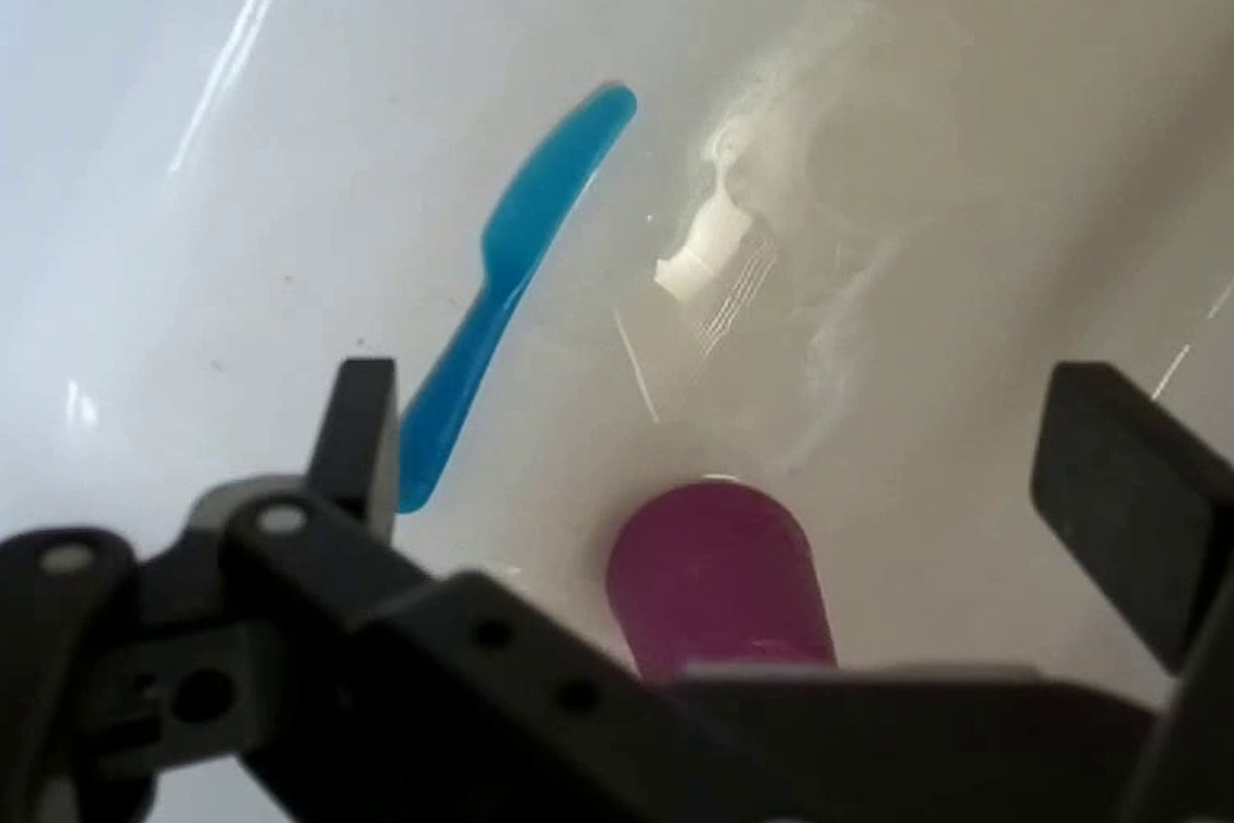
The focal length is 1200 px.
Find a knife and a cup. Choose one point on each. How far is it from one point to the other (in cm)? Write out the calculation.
Knife: at (511, 270), depth ~ 40.8 cm
Cup: at (714, 580), depth ~ 38.3 cm
Offset across the image ~ 11.8 cm
Depth offset = 40.8 - 38.3 = 2.5 cm
Distance = sqrt(offset across the image**2 + depth offset**2) = sqrt(11.8**2 + 2.5**2) = 12.1 cm
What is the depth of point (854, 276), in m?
0.41
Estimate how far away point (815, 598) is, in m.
0.39
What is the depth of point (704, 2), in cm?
38.9
